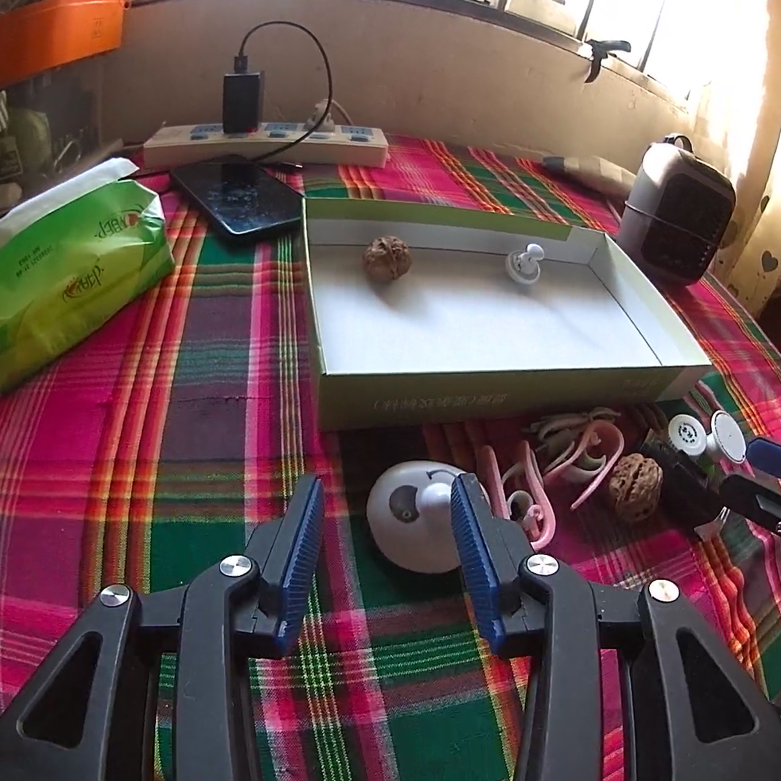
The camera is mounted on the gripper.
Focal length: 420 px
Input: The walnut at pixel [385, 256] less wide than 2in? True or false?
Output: true
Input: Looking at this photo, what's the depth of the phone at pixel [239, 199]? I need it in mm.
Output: 277mm
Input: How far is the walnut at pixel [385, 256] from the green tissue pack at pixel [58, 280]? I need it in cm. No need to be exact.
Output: 18cm
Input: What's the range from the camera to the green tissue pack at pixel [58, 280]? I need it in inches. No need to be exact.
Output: 6in
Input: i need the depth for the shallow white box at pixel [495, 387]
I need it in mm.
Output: 168mm
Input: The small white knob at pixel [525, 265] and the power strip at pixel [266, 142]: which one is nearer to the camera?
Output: the small white knob
